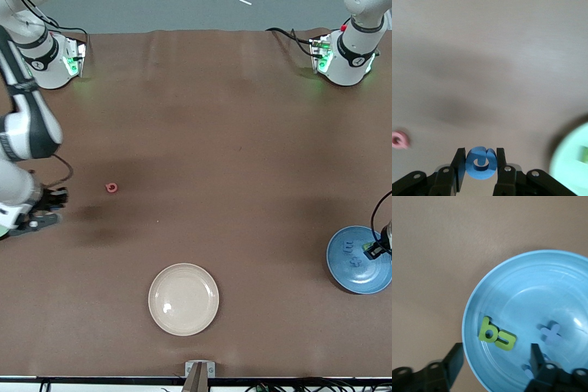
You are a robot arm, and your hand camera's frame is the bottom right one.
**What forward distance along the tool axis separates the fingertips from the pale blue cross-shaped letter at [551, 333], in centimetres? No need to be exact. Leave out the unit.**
3

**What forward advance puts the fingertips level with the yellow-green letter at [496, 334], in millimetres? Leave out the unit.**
41

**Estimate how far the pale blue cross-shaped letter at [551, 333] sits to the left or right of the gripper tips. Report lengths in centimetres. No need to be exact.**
right: 7

